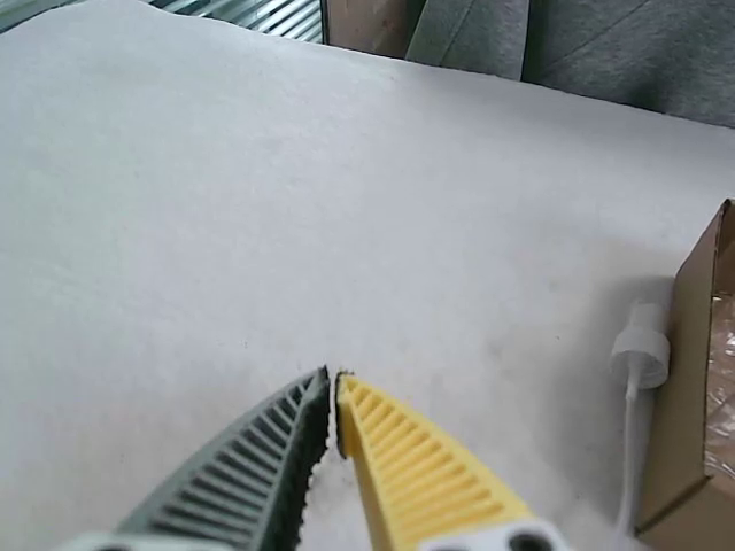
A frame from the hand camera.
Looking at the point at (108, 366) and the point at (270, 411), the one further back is the point at (108, 366).
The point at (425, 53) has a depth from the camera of 50.2 centimeters.
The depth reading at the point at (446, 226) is 30.6 centimeters.
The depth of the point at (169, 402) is 22.3 centimeters.
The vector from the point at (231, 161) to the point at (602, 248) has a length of 23.9 centimeters.
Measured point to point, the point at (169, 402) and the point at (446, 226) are 17.6 centimeters apart.
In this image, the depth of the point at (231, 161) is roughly 34.8 centimeters.
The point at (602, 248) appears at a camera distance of 29.6 centimeters.
